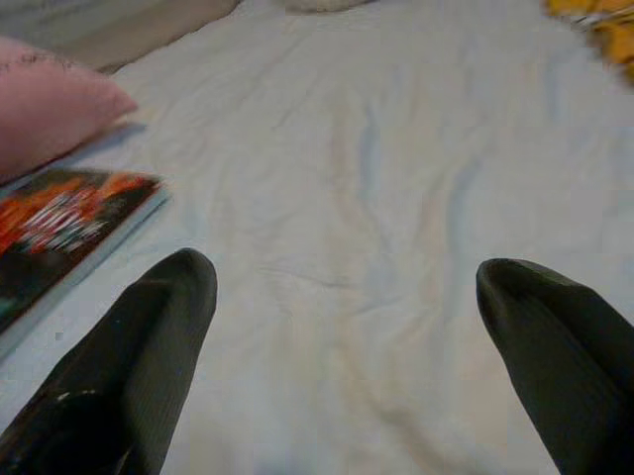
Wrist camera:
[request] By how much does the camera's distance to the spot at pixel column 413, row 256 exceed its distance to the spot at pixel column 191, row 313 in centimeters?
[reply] Approximately 19.0 centimeters.
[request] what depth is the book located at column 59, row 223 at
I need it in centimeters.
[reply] Roughly 33.4 centimeters from the viewpoint.
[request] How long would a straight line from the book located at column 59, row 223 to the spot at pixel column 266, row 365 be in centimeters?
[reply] Roughly 22.9 centimeters in a straight line.
